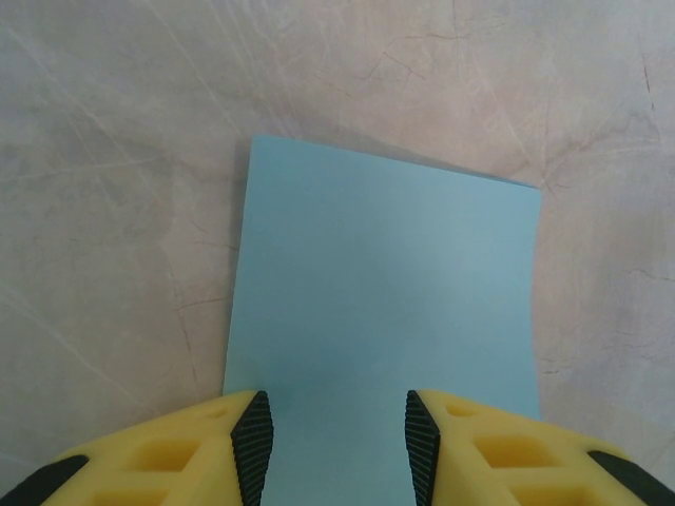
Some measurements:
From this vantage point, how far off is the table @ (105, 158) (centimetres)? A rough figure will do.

7 cm from the camera.

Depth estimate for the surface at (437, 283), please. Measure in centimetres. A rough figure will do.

Around 11 cm.

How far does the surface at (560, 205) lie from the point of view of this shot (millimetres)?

Around 139 mm.

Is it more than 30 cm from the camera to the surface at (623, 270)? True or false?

false

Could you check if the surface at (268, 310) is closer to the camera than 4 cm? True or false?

false

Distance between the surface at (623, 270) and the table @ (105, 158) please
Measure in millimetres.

Close to 185 mm.

